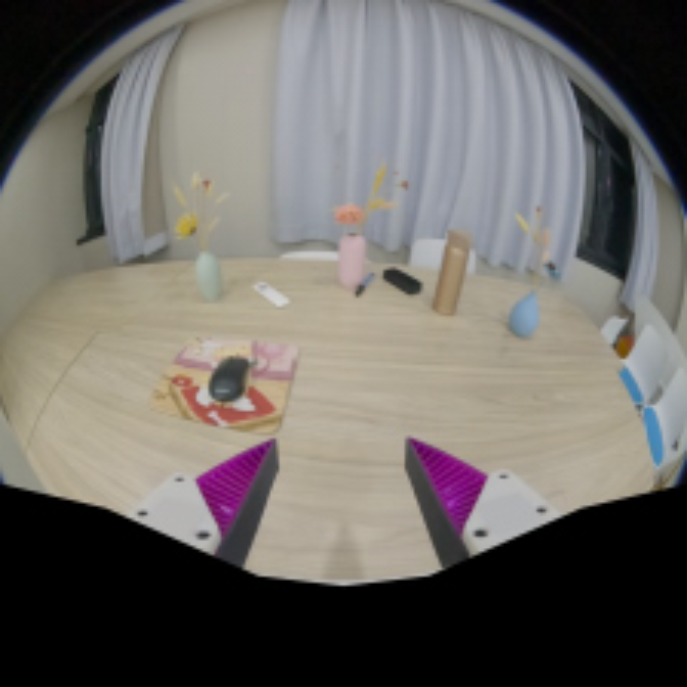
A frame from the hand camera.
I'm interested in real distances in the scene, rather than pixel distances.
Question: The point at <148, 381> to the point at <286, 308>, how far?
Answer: roughly 36.5 cm

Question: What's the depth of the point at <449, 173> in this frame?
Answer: roughly 100.4 cm

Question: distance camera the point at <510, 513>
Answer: roughly 6.4 cm

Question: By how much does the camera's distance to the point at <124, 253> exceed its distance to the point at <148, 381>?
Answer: roughly 63.0 cm

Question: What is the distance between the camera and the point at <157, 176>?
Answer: roughly 95.7 cm

